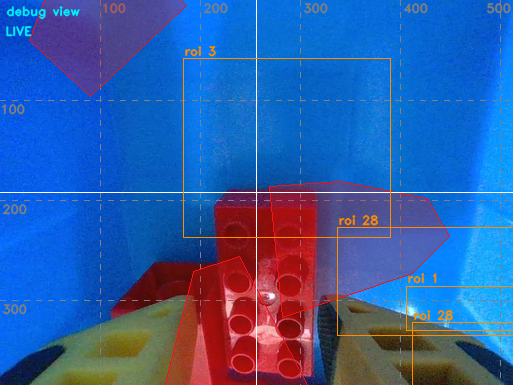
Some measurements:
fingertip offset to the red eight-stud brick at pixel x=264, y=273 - Right by 2 mm, up by 6 mm and forward by 10 mm.
